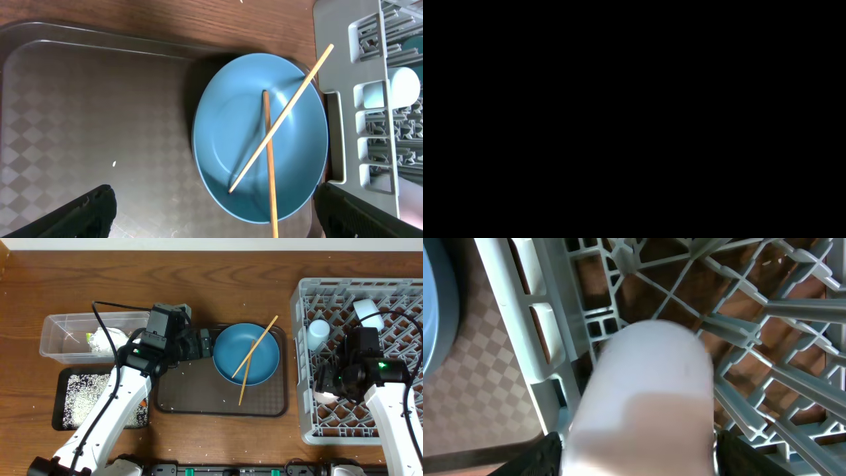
From the fingertips, the distance to the white-pink cup at x=650, y=381 comes to 0.030 m.
